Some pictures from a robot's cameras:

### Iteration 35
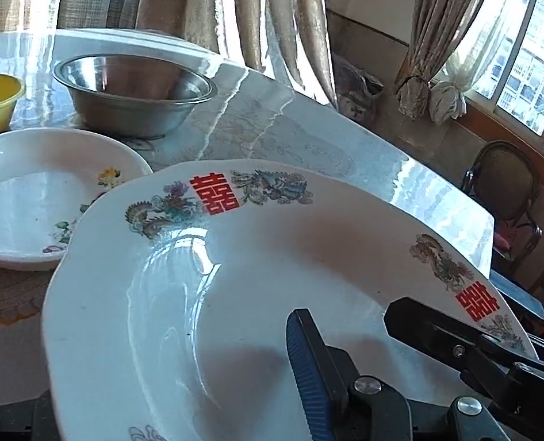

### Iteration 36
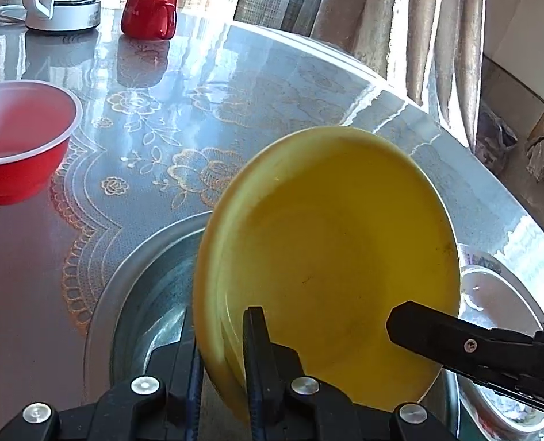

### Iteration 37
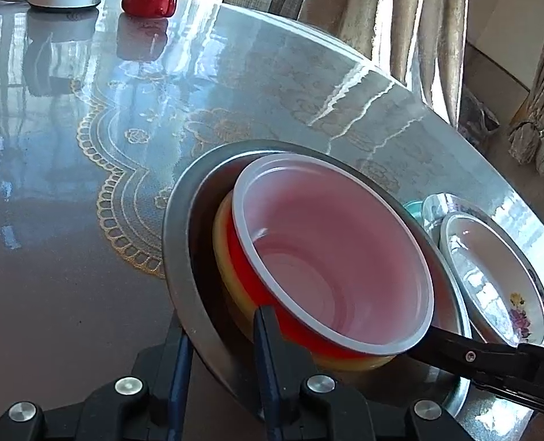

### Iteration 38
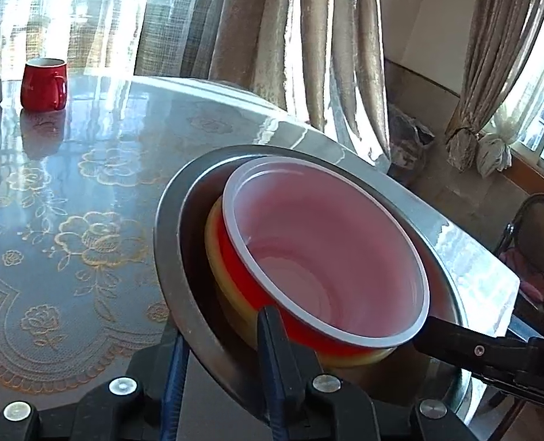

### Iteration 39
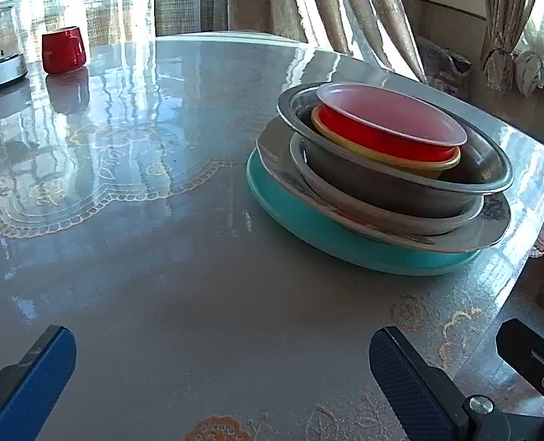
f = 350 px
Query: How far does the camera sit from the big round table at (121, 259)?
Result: About 19.7 centimeters.
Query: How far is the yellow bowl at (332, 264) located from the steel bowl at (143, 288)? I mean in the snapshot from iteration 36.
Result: About 8.2 centimeters.
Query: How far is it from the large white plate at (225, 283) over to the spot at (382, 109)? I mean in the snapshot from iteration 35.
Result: About 229.6 centimeters.
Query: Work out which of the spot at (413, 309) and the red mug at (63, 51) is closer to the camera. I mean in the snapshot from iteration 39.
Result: The spot at (413, 309).
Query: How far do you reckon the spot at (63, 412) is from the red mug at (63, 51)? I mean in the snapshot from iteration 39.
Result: About 63.6 centimeters.
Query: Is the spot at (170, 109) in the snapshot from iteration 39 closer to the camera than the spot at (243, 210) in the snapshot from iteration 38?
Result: Nope.
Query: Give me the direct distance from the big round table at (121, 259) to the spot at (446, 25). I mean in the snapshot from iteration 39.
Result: About 261.4 centimeters.
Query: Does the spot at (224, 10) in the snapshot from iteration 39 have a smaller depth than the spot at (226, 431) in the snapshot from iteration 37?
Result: Nope.
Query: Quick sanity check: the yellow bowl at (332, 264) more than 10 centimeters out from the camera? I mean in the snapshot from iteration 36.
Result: Yep.
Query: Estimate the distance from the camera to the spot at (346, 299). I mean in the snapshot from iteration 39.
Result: About 19.4 centimeters.
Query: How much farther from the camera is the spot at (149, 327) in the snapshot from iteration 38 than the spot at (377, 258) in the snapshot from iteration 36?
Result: 9.7 centimeters.
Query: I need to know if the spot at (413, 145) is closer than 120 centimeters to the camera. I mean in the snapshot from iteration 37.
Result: Yep.
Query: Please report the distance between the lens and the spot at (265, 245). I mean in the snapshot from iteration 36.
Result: About 14.1 centimeters.
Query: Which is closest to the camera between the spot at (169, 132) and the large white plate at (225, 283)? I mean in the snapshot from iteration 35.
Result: The large white plate at (225, 283).
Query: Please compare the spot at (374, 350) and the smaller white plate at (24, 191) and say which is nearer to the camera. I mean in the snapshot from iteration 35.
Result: The spot at (374, 350).
